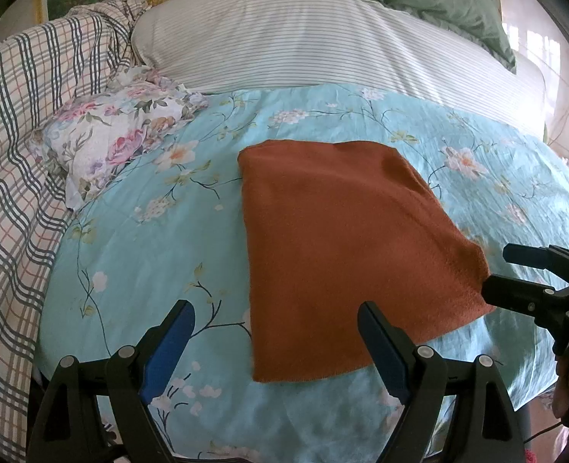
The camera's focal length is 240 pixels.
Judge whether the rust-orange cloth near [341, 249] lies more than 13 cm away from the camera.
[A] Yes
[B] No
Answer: A
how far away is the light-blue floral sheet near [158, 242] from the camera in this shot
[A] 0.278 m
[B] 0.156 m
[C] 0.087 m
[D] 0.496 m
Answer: A
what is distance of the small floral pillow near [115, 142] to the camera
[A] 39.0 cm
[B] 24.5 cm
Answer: A
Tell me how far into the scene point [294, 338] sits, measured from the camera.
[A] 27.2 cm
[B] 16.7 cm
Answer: B
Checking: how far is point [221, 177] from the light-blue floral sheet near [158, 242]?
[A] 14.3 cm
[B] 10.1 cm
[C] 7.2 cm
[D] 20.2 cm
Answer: A
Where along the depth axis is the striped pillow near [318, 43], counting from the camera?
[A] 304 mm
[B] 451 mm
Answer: B
